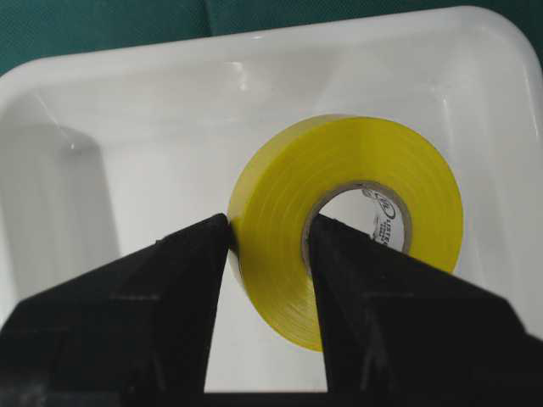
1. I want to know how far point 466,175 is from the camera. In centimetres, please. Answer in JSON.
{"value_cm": 25.3}
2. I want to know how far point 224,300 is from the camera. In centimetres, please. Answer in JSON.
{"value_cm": 23.8}
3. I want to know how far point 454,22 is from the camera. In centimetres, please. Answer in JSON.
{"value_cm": 21.0}
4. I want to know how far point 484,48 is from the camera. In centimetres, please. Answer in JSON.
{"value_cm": 22.1}
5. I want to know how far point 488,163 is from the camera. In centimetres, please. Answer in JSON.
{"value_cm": 24.3}
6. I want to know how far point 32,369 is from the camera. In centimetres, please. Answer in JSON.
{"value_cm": 6.9}
